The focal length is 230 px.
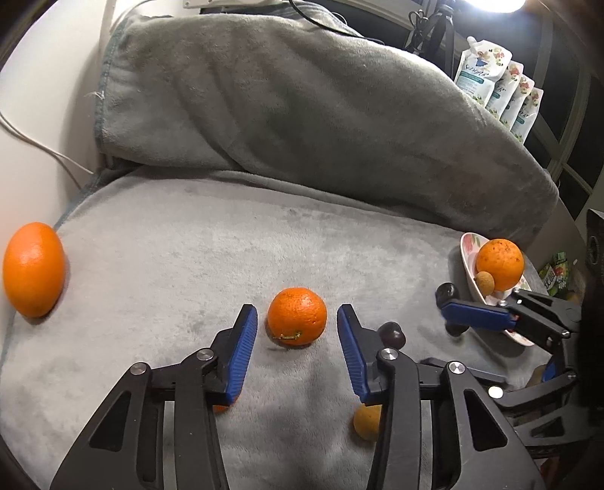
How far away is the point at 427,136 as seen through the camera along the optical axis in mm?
207

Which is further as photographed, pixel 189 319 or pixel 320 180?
pixel 320 180

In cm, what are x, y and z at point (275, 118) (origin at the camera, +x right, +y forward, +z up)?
(-2.2, 20.3, 13.2)

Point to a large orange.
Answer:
(33, 268)

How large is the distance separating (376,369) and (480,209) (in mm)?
373

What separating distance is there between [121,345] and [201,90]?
0.23m

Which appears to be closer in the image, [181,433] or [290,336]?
[181,433]

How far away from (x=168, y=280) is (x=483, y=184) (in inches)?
15.99

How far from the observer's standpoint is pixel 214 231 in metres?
0.19

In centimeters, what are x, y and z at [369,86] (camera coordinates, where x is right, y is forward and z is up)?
(6.9, 17.4, 15.7)

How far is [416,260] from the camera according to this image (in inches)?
9.09

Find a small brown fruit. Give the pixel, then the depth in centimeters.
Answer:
[367, 421], 10.0 centimeters

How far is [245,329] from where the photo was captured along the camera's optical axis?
0.10m

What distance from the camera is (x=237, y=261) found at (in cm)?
17.7

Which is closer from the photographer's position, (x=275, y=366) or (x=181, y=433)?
(x=181, y=433)

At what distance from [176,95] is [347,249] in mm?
238

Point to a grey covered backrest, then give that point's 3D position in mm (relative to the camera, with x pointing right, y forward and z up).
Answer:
[302,113], at (5, 198, 134)

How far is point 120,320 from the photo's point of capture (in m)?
0.12

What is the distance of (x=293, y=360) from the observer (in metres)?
0.14

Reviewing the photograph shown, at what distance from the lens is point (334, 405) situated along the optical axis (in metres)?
0.12

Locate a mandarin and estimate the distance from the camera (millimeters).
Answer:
[297, 316], 128 millimeters
